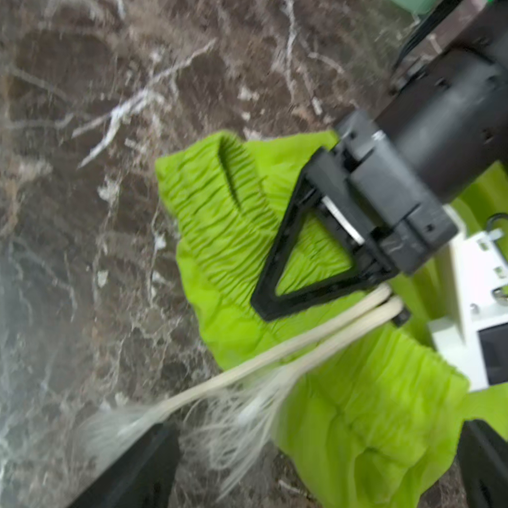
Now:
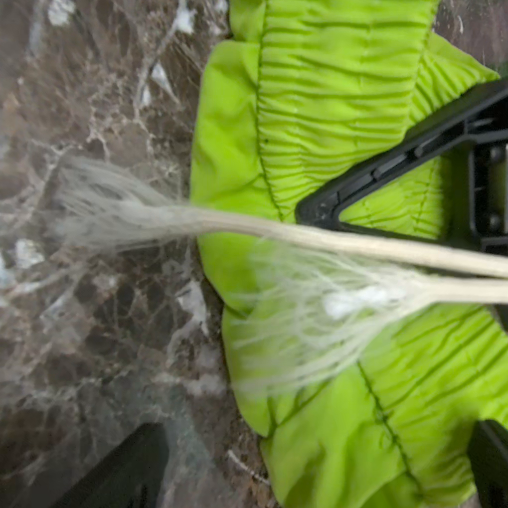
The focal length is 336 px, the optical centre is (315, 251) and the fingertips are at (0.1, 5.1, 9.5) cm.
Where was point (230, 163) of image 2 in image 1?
[205, 301]
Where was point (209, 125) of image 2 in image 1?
[188, 287]
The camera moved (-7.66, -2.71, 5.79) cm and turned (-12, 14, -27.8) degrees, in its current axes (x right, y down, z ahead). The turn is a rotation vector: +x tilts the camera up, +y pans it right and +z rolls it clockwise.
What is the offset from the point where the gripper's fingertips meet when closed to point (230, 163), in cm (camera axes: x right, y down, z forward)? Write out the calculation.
In image 1: (205, 301)
Lens distortion: small
Corrected for the turn = (205, 301) rotated by (12, -14, 27.8) degrees = (111, 148)
Parallax in x = 111 − 230 = -119 px
Pixels from centre = 111 − 315 = -204 px
Depth = (focal length × move right − pixels from centre × move ahead) / parallax = (336 × (-7.66) − (-204) × 5.79) / (-119) = (-2573.76 − (-1181.16)) / (-119) = -1392.6 / (-119) = 11.7 cm
Right of the camera ≈ -3.0 cm
Down from the camera ≈ -2.8 cm
From the fingertips = (right, down, depth) − fingertips = (-3.0, -2.8, 11.7) − (0.1, 5.1, 9.5) = (-3.1, -7.9, 2.2) cm
Would closing now pinch that exact spot? no
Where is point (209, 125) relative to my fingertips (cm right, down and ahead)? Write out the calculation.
In image 1: (188, 287)
Lens distortion: small
Corrected for the turn = (188, 287) rotated by (12, -14, 27.8) degrees = (97, 123)
Parallax in x = 97 − 209 = -112 px
Pixels from centre = 97 − 315 = -218 px
Depth = (focal length × move right − pixels from centre × move ahead) / parallax = (336 × (-7.66) − (-218) × 5.79) / (-112) = (-2573.76 − (-1262.22)) / (-112) = -1311.54 / (-112) = 11.7 cm
Right of the camera ≈ -3.7 cm
Down from the camera ≈ -4.1 cm
From the fingertips = (right, down, depth) − fingertips = (-3.7, -4.1, 11.7) − (0.1, 5.1, 9.5) = (-3.8, -9.2, 2.2) cm
Would closing now pinch that exact spot? no
